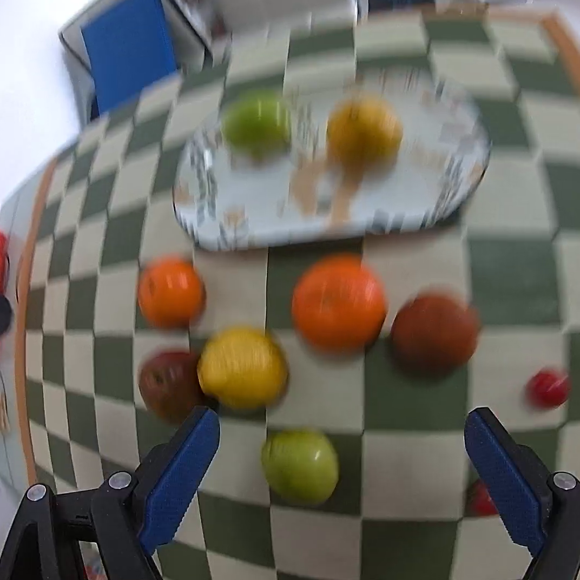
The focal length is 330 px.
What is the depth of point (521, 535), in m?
0.06
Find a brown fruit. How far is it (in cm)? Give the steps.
Position in the image: (433, 333)
Edges: (425, 376), (443, 291)
Size in pixels = sqrt((443 - 425)^2 + (376 - 291)^2) = 87 px
True size: about 5.5 cm
Distance = focal length * true size / size in pixels = 330 * 5.5 / 87 = 20.9 cm
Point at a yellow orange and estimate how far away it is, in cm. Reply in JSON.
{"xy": [363, 126], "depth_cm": 20.8}
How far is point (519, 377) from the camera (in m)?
0.22
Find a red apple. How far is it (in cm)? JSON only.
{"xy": [167, 383], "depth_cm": 22.7}
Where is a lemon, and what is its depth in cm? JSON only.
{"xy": [241, 367], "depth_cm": 21.0}
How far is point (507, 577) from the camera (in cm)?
19.9
